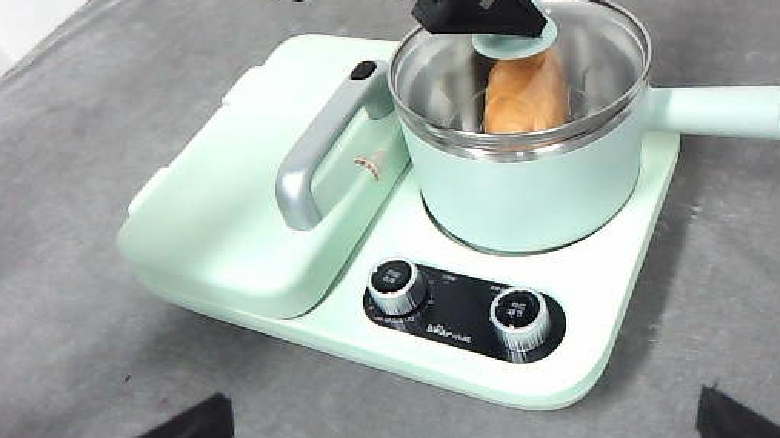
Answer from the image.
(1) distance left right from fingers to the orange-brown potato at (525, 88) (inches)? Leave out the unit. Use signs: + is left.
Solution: -1.4
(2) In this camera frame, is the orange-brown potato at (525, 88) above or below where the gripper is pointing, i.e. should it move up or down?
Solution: up
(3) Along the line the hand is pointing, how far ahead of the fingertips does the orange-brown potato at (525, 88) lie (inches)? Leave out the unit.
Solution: 12.4
